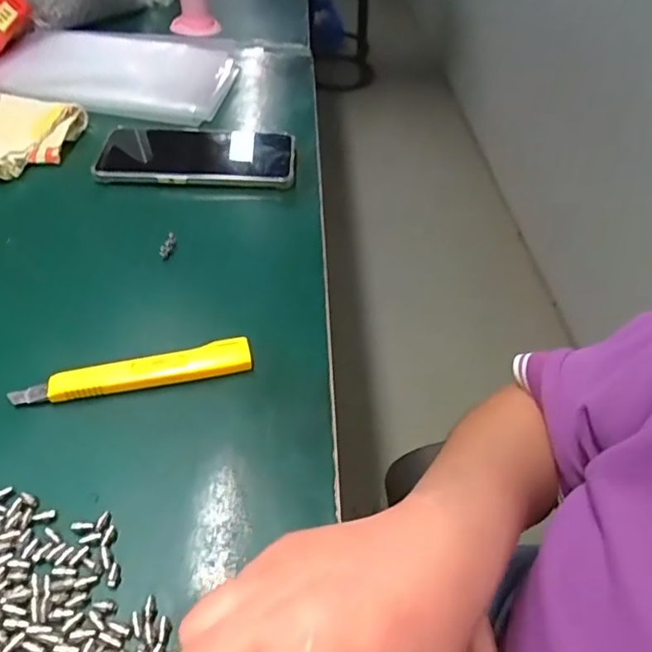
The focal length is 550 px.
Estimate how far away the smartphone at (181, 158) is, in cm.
49.0
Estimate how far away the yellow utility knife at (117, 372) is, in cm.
31.8
